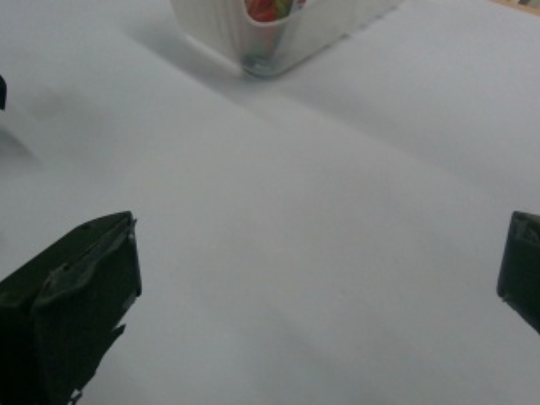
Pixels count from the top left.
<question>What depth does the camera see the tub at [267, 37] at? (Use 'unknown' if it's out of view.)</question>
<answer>26.0 cm.</answer>
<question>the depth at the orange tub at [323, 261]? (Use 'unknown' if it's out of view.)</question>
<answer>unknown</answer>
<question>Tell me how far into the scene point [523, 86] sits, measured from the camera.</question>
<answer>Close to 28.0 cm.</answer>
